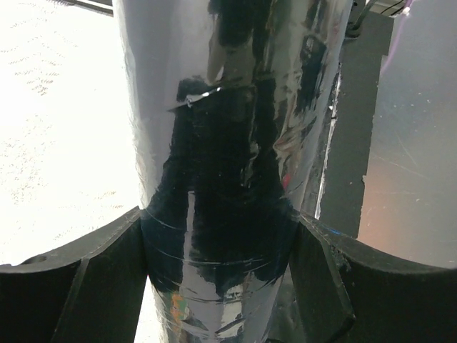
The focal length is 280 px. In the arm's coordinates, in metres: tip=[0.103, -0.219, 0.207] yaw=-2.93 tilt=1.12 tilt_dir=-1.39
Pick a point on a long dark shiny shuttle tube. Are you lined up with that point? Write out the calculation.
Long dark shiny shuttle tube: at (228, 128)
Where the gripper would land if lowered vertically: (220, 207)
Gap right in the image ≈ -0.003 m
Gap up in the image ≈ 0.012 m
Image right, in the arm's axes = (cos(yaw), sin(yaw)) = (cos(-2.93), sin(-2.93)) = (-0.978, -0.210)
Image up, in the arm's axes = (-sin(yaw), cos(yaw)) = (0.210, -0.978)
Move = gap right × image right + gap up × image up = -0.003 × (-0.978, -0.210) + 0.012 × (0.210, -0.978) = (0.005, -0.011) m
Target = tip + move = (0.103, -0.219) + (0.005, -0.011) = (0.108, -0.230) m
Length of the move = √(0.005² + (-0.011)²) = 0.012 m
Lined up (within 0.02 m)? 0.012 < 0.02, so yes
